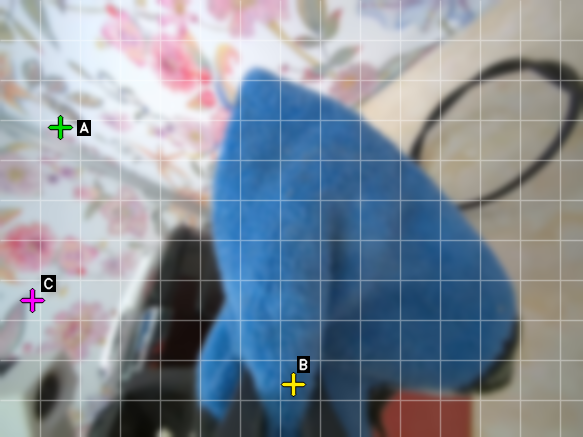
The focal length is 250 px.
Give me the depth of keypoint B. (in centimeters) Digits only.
6.2
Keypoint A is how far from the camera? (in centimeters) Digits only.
69.0
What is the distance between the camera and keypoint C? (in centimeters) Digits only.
62.1
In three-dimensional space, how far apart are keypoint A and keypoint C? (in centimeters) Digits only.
46.4
